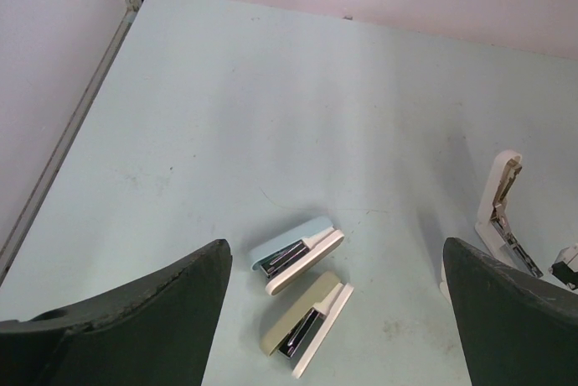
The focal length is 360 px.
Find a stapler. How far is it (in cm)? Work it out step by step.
Pixel: (294, 251)
Edges: (263, 272), (332, 226)
Apparent size = sqrt((332 - 263)**2 + (272 - 226)**2) = 83 px
Physical size ~ 9.2 cm
Depth = focal length * physical size / apparent size = 360 * 9.2 / 83 = 39.9 cm
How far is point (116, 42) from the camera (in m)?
0.568
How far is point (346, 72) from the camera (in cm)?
57.7
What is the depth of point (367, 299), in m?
0.401
